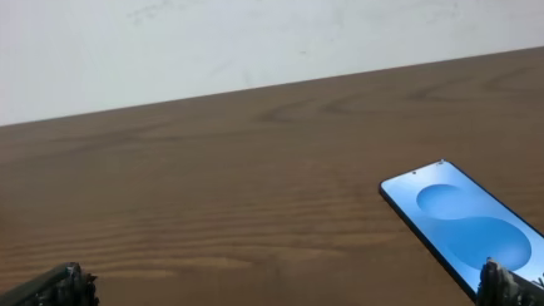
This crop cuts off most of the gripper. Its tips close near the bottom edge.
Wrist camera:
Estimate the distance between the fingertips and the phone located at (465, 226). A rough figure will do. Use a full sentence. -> The Euclidean distance from the gripper fingertips to the phone located at (465, 226) is 26 cm.
